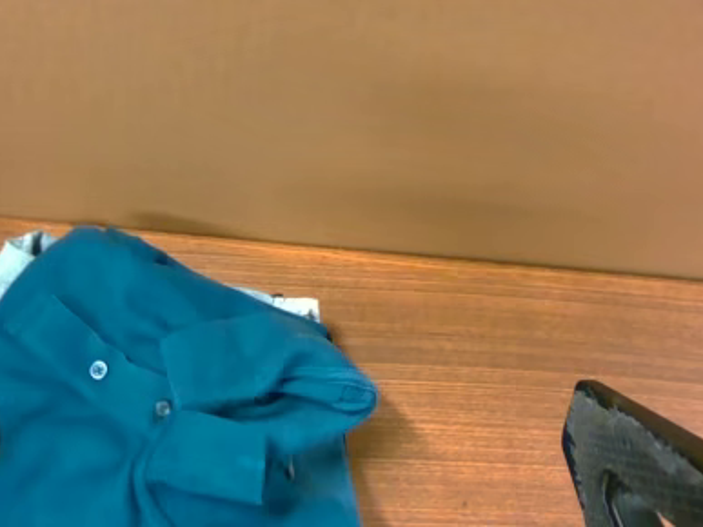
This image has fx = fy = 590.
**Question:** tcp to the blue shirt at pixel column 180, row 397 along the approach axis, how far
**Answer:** approx. 18.8 centimeters

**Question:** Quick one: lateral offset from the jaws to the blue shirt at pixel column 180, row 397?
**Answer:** 6.0 centimeters left

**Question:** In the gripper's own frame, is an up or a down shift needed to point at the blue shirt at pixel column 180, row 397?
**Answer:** down

